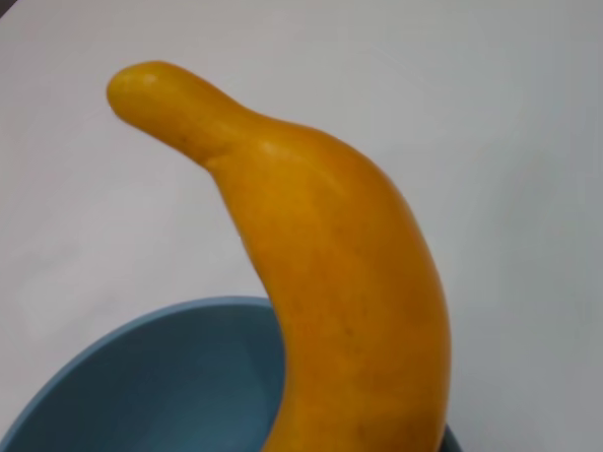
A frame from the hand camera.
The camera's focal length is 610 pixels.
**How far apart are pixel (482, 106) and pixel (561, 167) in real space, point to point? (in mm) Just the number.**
65

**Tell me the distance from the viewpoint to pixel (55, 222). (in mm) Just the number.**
428

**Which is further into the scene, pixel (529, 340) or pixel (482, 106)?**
pixel (482, 106)

